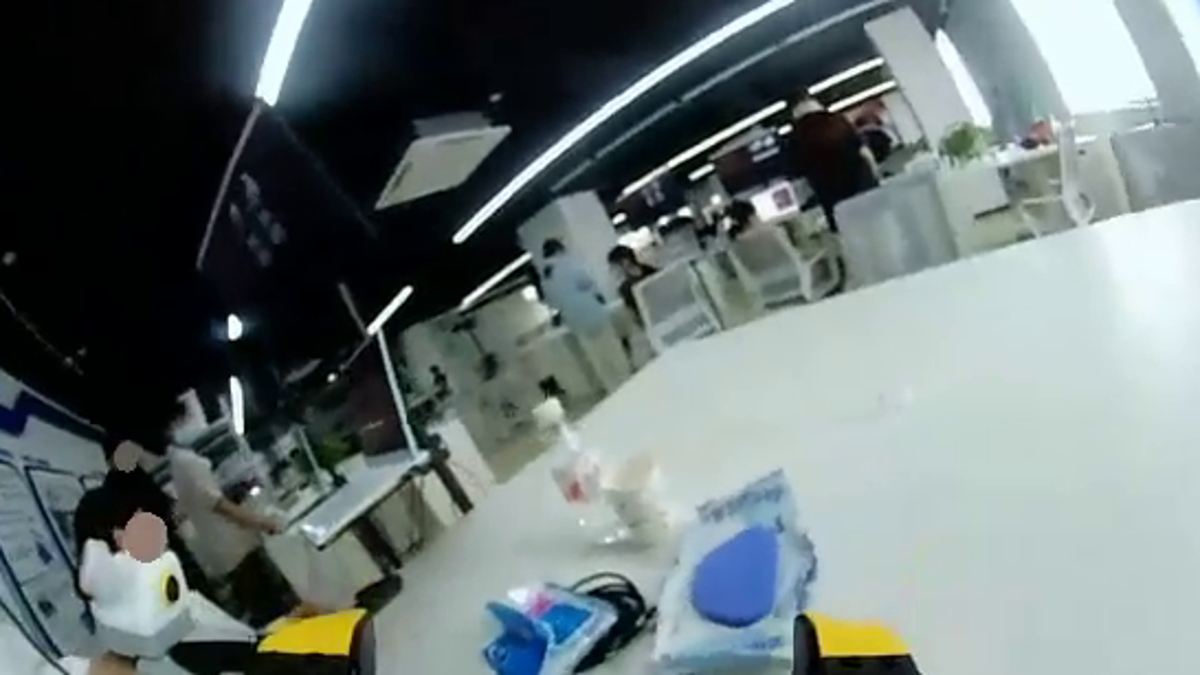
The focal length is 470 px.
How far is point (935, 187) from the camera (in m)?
1.07
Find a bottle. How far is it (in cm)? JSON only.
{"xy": [574, 467], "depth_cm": 50.0}
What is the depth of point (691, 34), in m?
3.11
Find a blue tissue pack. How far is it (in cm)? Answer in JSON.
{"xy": [735, 590], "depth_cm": 33.6}
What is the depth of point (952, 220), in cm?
107.4
